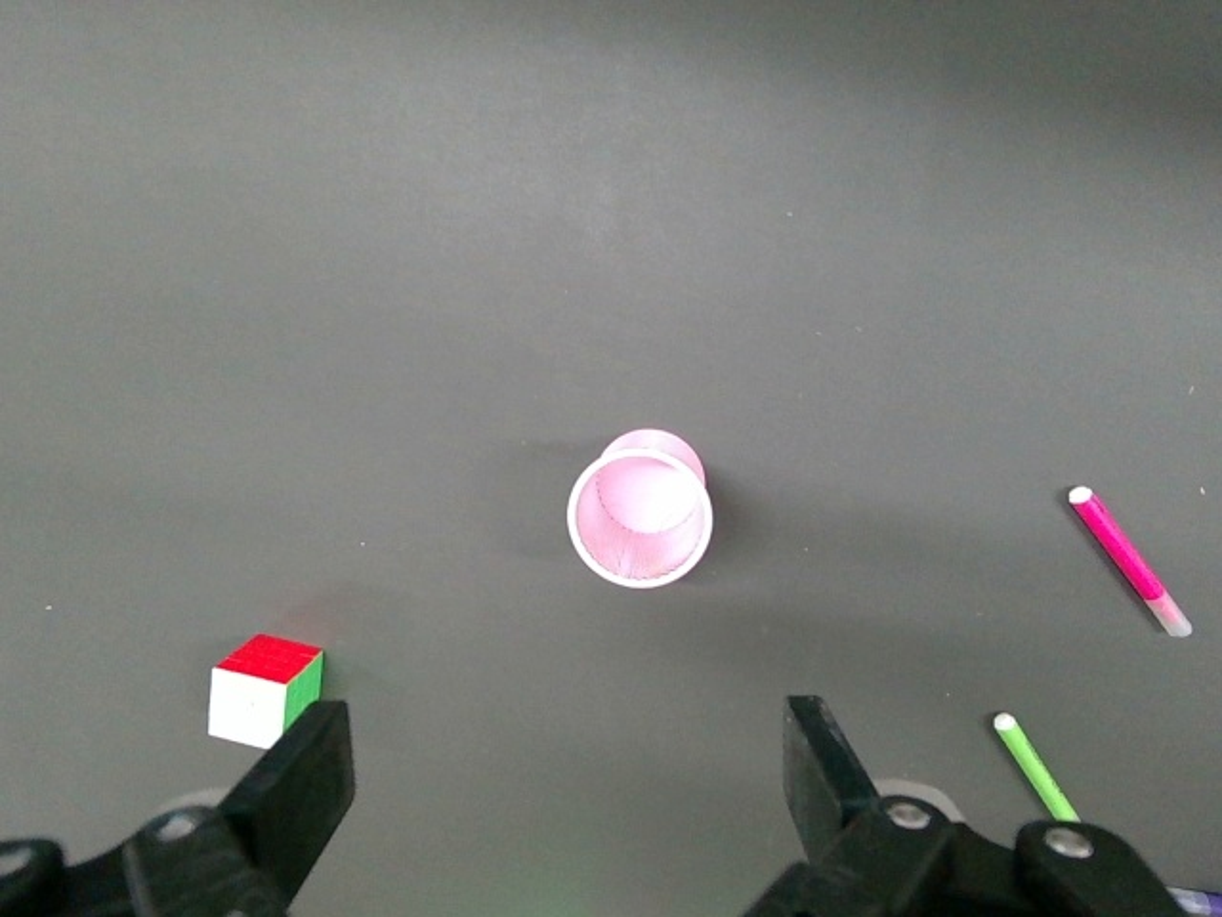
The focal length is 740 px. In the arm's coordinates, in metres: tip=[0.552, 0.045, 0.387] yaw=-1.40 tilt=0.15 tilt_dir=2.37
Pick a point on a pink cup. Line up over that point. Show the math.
Pink cup: pixel (638, 505)
Going straight down, the gripper lands at: (667, 461)
Offset right in the picture ≈ -0.021 m
Offset up in the picture ≈ -0.033 m
Picture right, in the arm's axes = (cos(yaw), sin(yaw)) = (cos(-1.40), sin(-1.40)) = (0.170, -0.985)
Picture up, in the arm's axes = (-sin(yaw), cos(yaw)) = (0.985, 0.170)
Move = offset right × picture right + offset up × picture up = -0.021 × (0.170, -0.985) + (-0.033) × (0.985, 0.170) = (-0.036, 0.015) m
New position = tip + move = (0.552, 0.045) + (-0.036, 0.015) = (0.516, 0.060) m
Distance to move = √((-0.036)² + 0.015²) = 0.039 m
Lined up before the move (within 0.02 m)? 0.039 ≥ 0.02, so no
